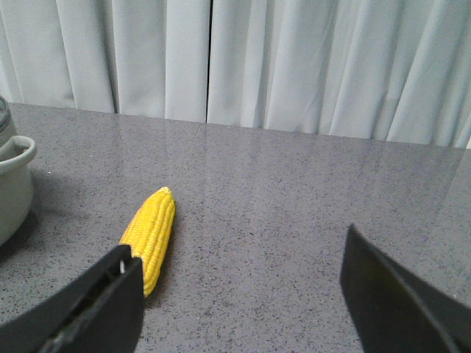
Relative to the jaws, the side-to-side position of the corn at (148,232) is 3.7 inches left.
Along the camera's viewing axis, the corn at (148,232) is 15.1 inches out.
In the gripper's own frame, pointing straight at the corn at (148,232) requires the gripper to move down.
